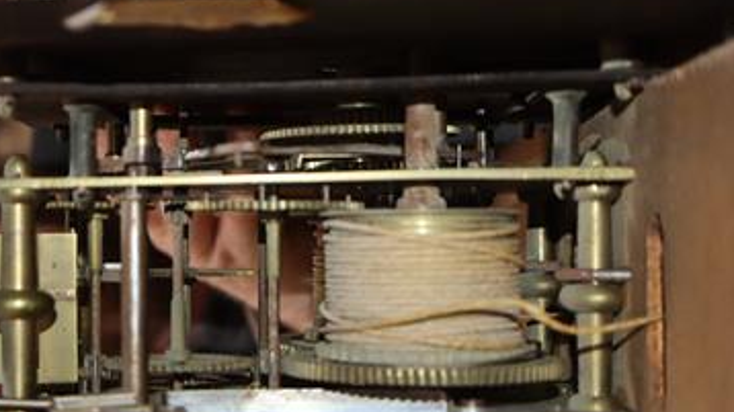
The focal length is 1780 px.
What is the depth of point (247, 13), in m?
0.426
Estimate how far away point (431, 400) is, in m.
0.454
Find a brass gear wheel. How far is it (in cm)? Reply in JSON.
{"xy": [419, 376], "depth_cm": 43.9}
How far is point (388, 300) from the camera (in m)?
0.450
